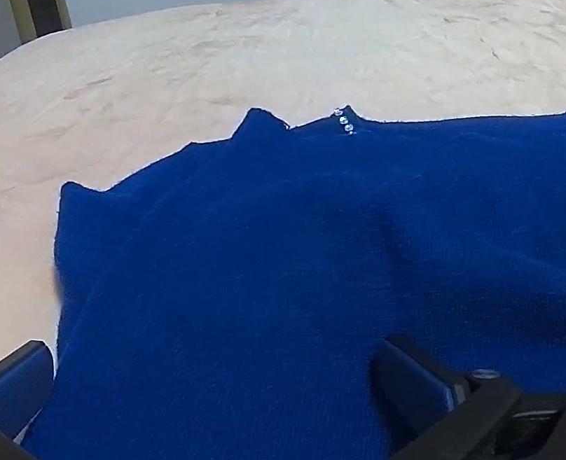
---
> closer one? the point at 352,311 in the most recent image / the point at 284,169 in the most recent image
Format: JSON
{"value": "point at 352,311 in the most recent image"}
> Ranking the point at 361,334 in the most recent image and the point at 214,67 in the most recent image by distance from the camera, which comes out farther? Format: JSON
{"value": "point at 214,67 in the most recent image"}
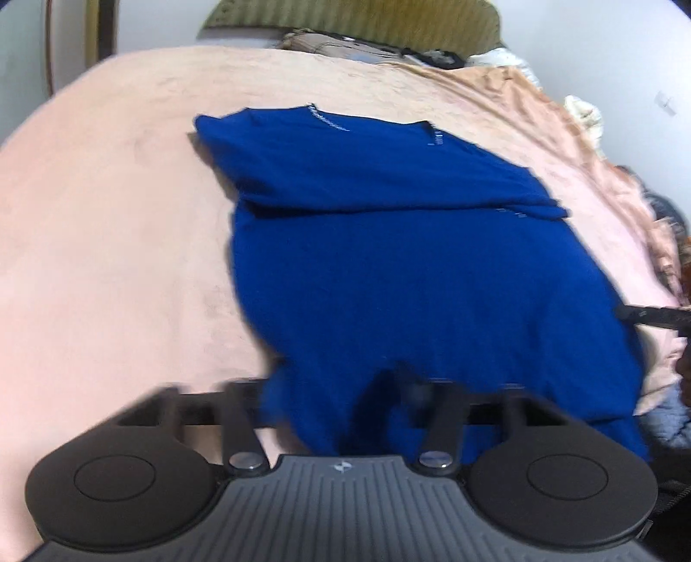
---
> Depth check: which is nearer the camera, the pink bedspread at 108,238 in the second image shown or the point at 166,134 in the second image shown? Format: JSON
{"value": "pink bedspread at 108,238 in the second image shown"}
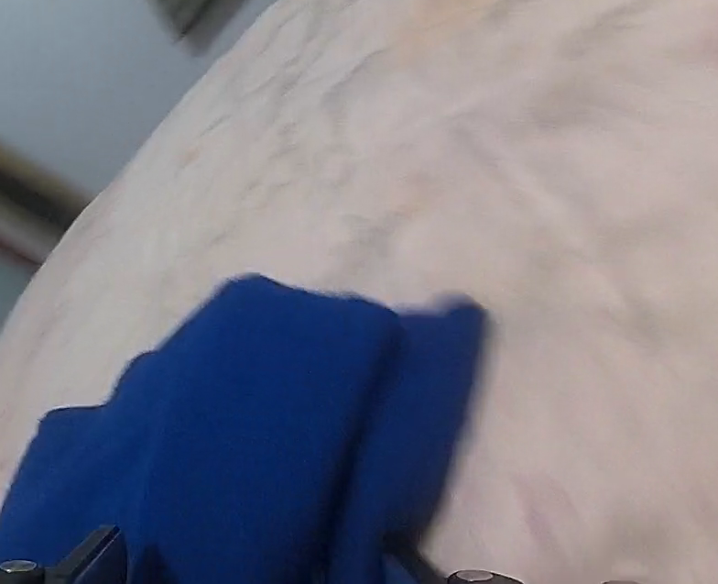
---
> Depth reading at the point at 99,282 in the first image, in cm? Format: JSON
{"value_cm": 16.7}
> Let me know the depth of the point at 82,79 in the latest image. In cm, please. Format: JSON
{"value_cm": 148.1}
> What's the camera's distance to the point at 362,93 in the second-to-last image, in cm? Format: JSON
{"value_cm": 50.5}
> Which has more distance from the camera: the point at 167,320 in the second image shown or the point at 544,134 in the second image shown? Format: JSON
{"value": "point at 544,134 in the second image shown"}
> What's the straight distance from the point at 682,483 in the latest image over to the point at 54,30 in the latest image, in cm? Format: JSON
{"value_cm": 163.6}
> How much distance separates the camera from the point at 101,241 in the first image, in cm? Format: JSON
{"value_cm": 19.3}
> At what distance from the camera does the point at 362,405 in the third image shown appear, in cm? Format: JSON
{"value_cm": 14.8}
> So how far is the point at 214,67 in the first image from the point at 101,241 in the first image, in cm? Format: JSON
{"value_cm": 26.1}
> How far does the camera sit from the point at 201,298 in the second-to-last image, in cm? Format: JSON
{"value_cm": 17.2}
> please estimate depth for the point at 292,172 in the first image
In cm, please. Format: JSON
{"value_cm": 23.1}
